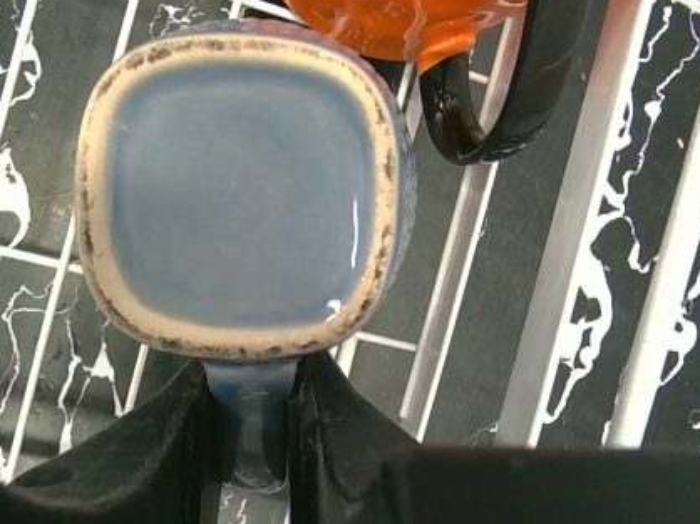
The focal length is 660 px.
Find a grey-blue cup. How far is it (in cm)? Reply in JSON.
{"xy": [245, 163], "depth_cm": 8.8}
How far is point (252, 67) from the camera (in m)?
0.085
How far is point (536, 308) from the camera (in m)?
0.146
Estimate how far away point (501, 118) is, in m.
0.150
